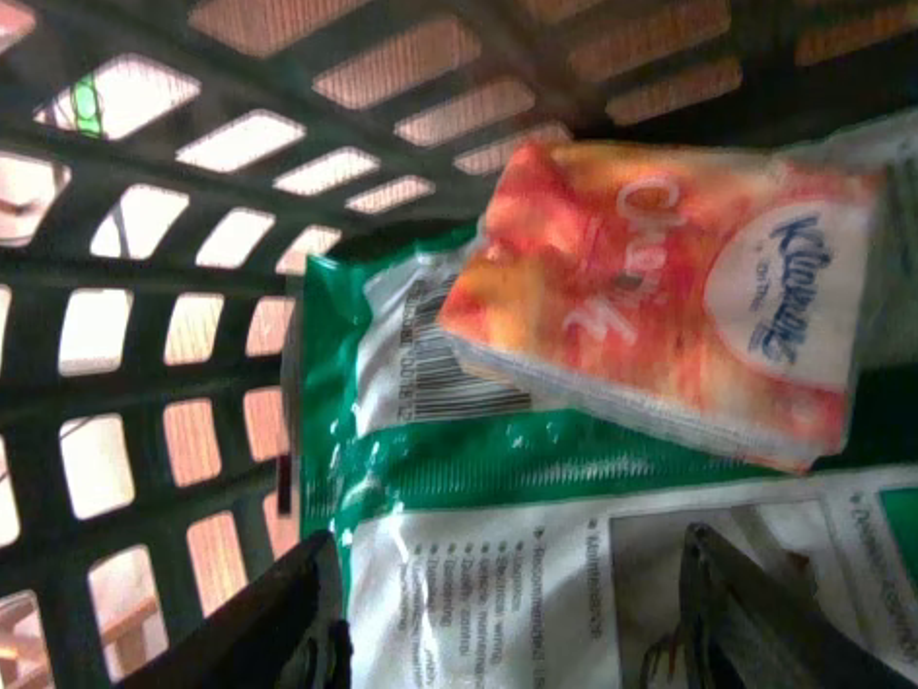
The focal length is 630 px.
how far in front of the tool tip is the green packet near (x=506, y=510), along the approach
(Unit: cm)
3.8
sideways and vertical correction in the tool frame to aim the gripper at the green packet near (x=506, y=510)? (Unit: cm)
0.1 left, 2.3 down
